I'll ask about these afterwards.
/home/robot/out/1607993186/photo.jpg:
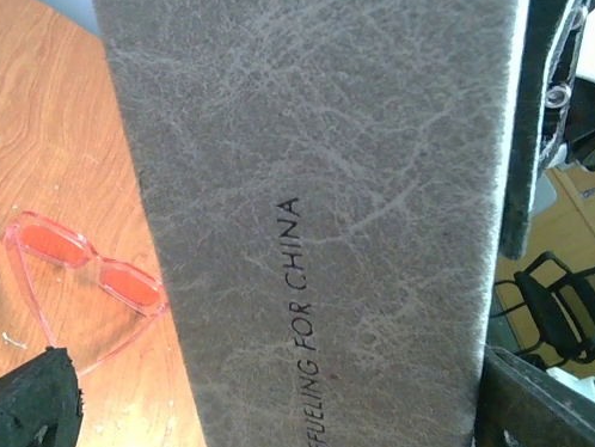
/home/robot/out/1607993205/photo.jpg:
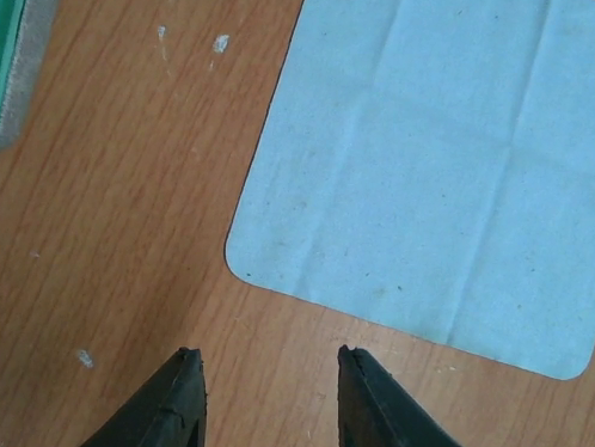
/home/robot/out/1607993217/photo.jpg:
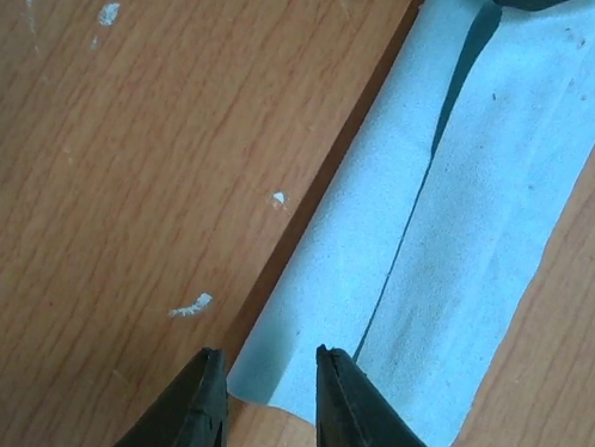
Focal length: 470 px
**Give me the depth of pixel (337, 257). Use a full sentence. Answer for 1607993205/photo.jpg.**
From the lens, pixel (337, 257) is about 15.3 centimetres away.

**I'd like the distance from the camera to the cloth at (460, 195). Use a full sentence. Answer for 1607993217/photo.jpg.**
The estimated depth of the cloth at (460, 195) from the camera is 12.4 centimetres.

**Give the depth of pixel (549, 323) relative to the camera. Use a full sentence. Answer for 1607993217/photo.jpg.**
The depth of pixel (549, 323) is 13.3 centimetres.

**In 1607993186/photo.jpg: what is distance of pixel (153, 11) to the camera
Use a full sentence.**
The distance between the lens and pixel (153, 11) is 7.1 centimetres.

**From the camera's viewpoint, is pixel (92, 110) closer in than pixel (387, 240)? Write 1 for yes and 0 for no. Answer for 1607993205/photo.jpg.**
1

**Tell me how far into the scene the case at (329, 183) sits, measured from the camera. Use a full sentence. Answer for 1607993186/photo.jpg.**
The case at (329, 183) sits 7.6 centimetres from the camera.

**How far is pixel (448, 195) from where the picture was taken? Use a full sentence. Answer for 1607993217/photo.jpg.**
The camera's distance to pixel (448, 195) comes out to 12.4 centimetres.

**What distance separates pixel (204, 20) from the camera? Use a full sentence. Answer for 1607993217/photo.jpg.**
As far as I can tell, pixel (204, 20) is 11.1 centimetres from the camera.

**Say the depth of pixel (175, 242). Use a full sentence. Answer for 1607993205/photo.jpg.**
The distance from the camera to pixel (175, 242) is 14.0 centimetres.

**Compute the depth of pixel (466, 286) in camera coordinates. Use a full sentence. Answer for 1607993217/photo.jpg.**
The picture puts pixel (466, 286) at a depth of 12.6 centimetres.

